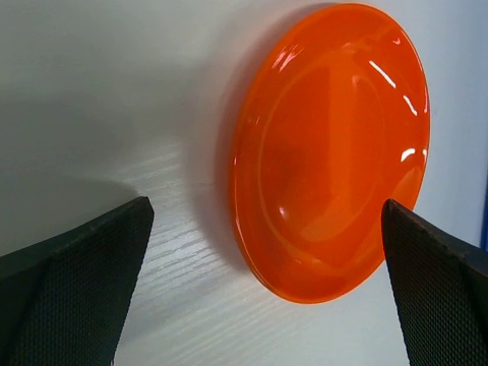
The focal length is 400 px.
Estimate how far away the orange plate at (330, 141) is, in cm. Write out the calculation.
Physical size ~ 14.8 cm
Edges: (299, 302), (358, 5)
Apparent size = sqrt((358 - 299)**2 + (302 - 5)**2) = 303 px
Depth = focal length * physical size / apparent size = 400 * 14.8 / 303 = 19.5 cm
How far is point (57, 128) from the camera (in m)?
0.124
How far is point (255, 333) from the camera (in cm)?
20.2
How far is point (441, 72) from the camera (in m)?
0.279
